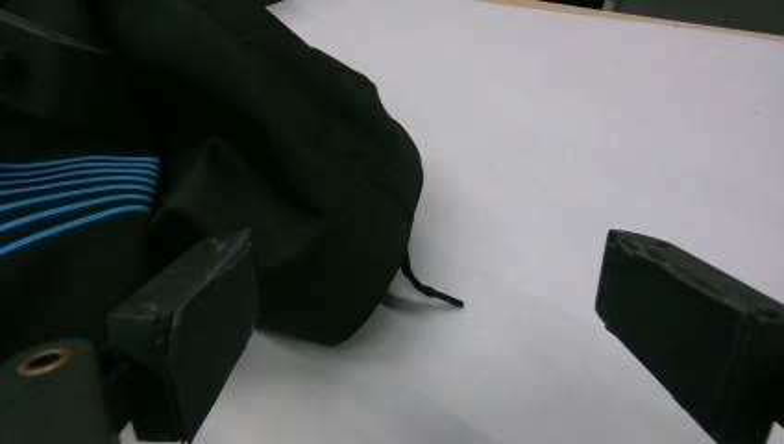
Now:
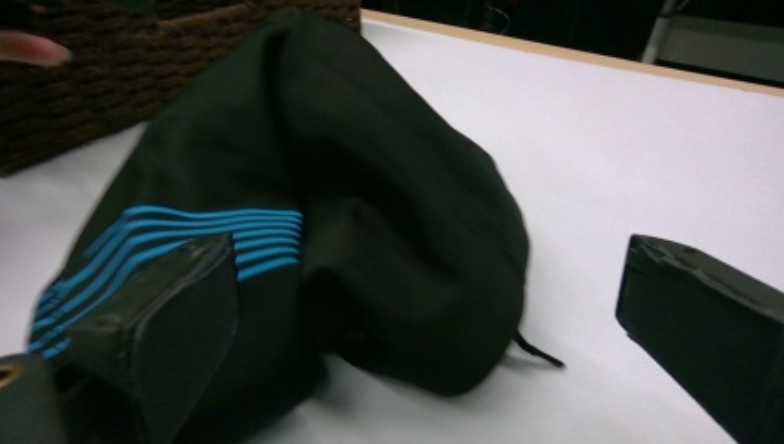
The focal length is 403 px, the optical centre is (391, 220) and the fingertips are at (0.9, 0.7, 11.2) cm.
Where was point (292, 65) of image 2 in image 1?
out of view
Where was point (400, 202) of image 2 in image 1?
[254, 135]
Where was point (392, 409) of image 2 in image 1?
[273, 363]
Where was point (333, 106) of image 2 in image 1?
[173, 29]
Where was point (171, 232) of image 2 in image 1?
out of view
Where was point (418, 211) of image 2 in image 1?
[274, 143]
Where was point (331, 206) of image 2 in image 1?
[191, 148]
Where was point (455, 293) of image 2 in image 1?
[318, 232]
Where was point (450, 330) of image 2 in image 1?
[314, 271]
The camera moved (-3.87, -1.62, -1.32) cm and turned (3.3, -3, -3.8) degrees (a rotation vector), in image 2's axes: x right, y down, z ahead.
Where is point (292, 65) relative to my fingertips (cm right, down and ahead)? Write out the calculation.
Same point in image 1: out of view, so can't triangulate
Estimated depth ~ 16.0 cm
Right of the camera = (x - centre x) * depth / focal length = (292 - 391) * 16.0 / 403 = -3.9 cm
Down from the camera = (y - centre y) * depth / focal length = (65 - 220) * 16.0 / 403 = -6.2 cm
From the fingertips = (right, down, depth) - fingertips = (-3.9, -6.2, 16.0) - (0.9, 0.7, 11.2) = (-4.8, -6.9, 4.8) cm
Is that point where the fingertips would close? no
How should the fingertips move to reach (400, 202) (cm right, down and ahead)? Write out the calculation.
Same point in image 1: (254, 135)
Lens distortion: small
Without the rotation = (254, 135) rotated by (-3.3, 3, 3.8) degrees = (283, 152)
Shift in x = 283 - 400 = -117 px
Pixels from centre = 283 - 391 = -108 px
Depth = (focal length * move right - pixels from centre * move ahead) / shift = (403 * (-3.87) - (-108) * (-1.32)) / (-117) = (-1559.61 - 142.56) / (-117) = -1702.17 / (-117) = 14.5 cm
Right of the camera = (x - centre x) * depth / focal length = (400 - 391) * 14.5 / 403 = 0.3 cm
Down from the camera = (y - centre y) * depth / focal length = (202 - 220) * 14.5 / 403 = -0.6 cm
From the fingertips = (right, down, depth) - fingertips = (0.3, -0.6, 14.5) - (0.9, 0.7, 11.2) = (-0.6, -1.3, 3.3) cm
Is that point where the fingertips would close? no
